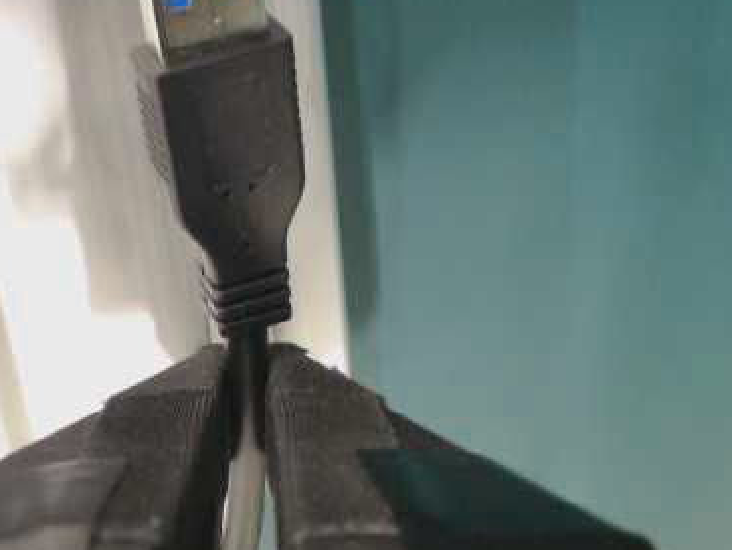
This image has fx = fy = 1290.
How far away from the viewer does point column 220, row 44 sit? About 4.9 in
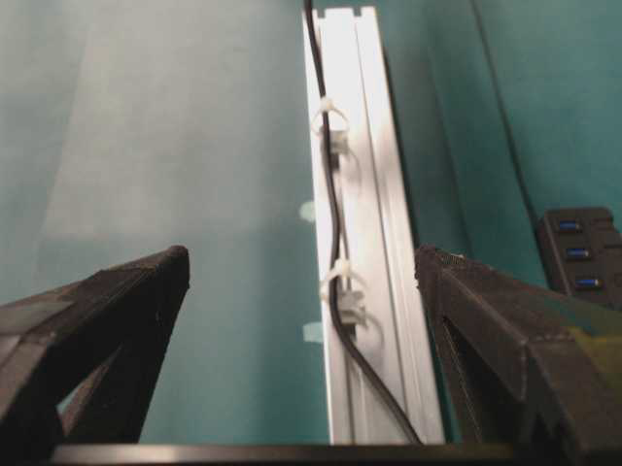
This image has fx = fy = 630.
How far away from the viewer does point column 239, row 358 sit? About 15.0 in
